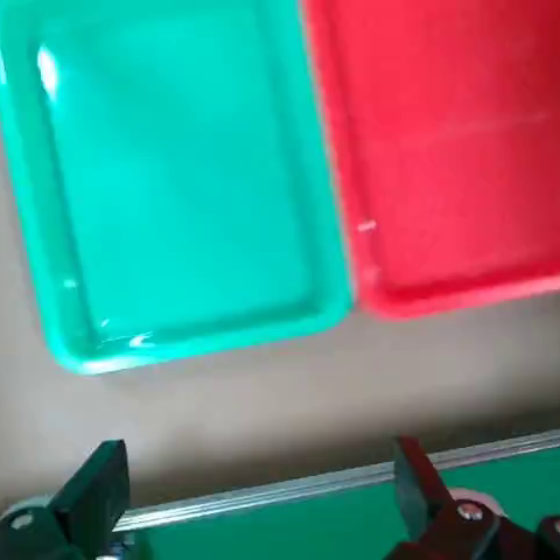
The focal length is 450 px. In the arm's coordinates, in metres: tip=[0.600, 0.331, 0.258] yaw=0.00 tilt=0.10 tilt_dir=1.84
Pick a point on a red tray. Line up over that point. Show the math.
Red tray: at (489, 131)
Going straight down, the gripper lands at: (288, 337)
Offset right in the picture ≈ 0.179 m
Offset up in the picture ≈ 0.182 m
Picture right, in the arm's axes = (cos(yaw), sin(yaw)) = (cos(0.00), sin(0.00)) = (1.000, 0.000)
Picture up, in the arm's axes = (-sin(yaw), cos(yaw)) = (0.000, 1.000)
Move = offset right * picture right + offset up * picture up = 0.179 * (1.000, 0.000) + 0.182 * (0.000, 1.000) = (0.179, 0.182) m
New position = tip + move = (0.600, 0.331) + (0.179, 0.182) = (0.779, 0.513) m
Distance to move = sqrt(0.179^2 + 0.182^2) = 0.255 m
Lined up already (within 0.02 m)? 0.255 >= 0.02, so no
